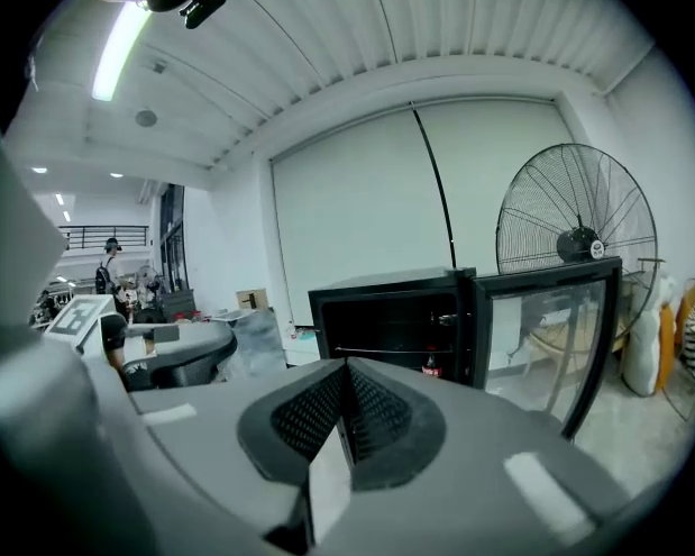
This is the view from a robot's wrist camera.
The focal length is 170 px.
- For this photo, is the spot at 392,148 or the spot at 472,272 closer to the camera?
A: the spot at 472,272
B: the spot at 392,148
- A
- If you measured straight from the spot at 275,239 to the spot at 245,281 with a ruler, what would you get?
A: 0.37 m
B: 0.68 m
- B
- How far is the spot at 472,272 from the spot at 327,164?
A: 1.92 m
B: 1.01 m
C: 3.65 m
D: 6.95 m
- A
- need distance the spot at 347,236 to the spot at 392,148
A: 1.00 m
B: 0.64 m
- A
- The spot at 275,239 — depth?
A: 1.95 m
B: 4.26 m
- A
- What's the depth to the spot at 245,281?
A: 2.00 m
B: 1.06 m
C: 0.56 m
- A
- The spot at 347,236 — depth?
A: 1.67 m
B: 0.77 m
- A
